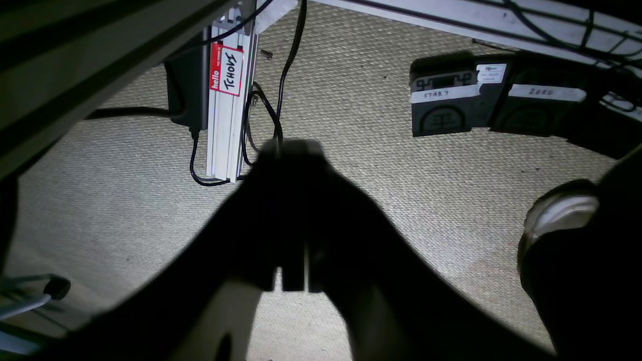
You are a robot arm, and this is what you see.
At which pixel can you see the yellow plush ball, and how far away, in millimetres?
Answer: This image doesn't seem to have a yellow plush ball in it.
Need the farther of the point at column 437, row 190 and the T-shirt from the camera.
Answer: I can't spot any T-shirt.
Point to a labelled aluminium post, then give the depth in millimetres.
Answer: column 226, row 101, 562 millimetres
